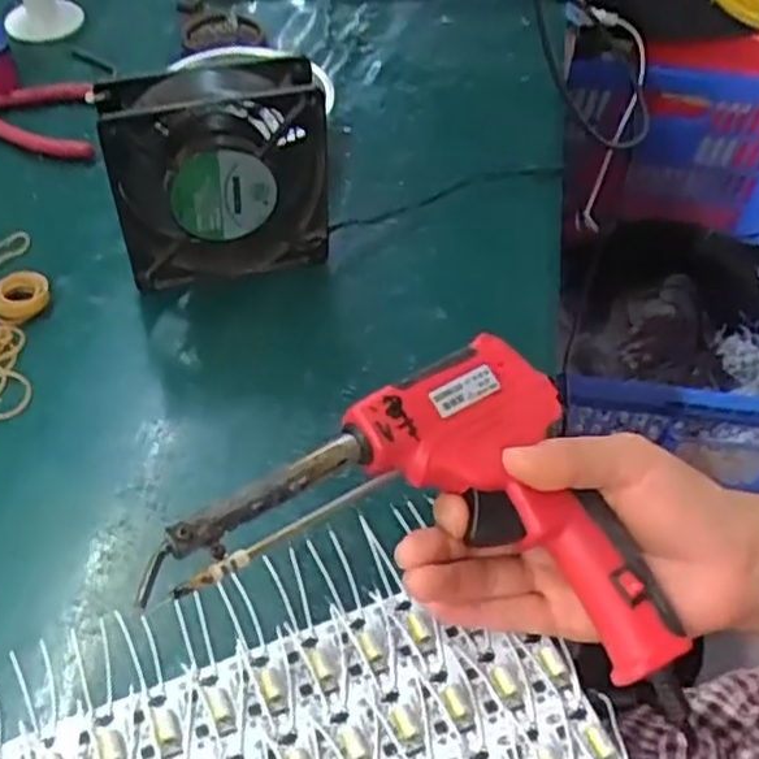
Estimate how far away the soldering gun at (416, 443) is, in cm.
35.4
